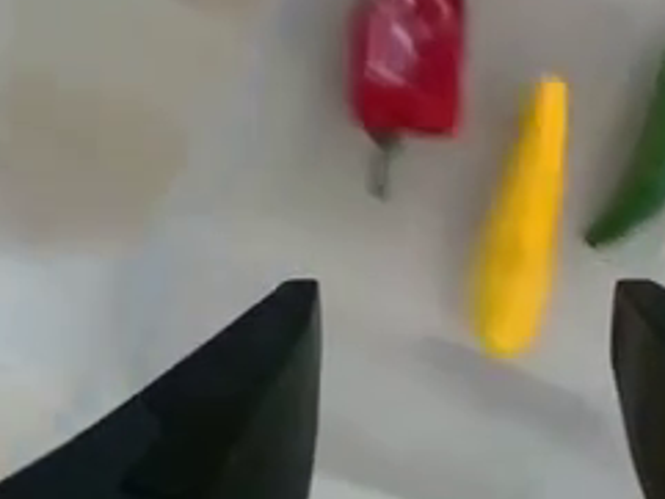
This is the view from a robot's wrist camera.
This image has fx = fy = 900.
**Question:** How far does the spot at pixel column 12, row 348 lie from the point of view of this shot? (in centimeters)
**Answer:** I'd estimate 20.0 cm.

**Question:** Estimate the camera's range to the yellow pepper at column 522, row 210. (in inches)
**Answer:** Roughly 7.8 in from the viewpoint.

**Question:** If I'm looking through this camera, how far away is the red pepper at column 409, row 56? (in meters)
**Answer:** Somewhere near 0.184 m.

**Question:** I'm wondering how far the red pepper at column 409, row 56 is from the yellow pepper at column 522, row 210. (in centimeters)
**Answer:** Roughly 4.4 cm in a straight line.

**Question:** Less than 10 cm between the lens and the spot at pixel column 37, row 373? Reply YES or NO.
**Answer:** NO.

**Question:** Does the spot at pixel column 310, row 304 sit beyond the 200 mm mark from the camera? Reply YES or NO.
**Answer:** NO.

